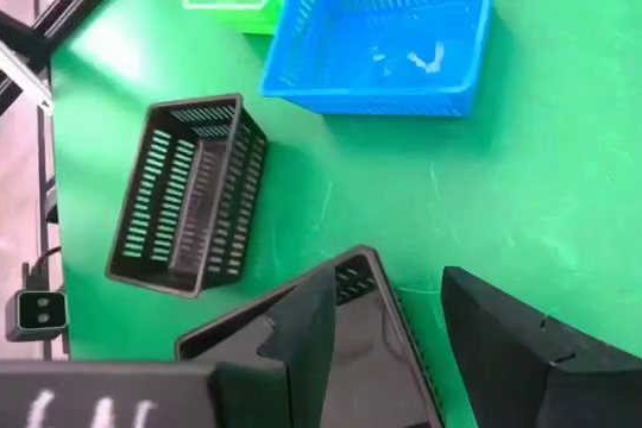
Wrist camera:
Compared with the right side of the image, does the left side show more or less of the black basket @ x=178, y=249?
more
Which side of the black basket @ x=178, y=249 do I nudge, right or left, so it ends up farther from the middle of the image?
right
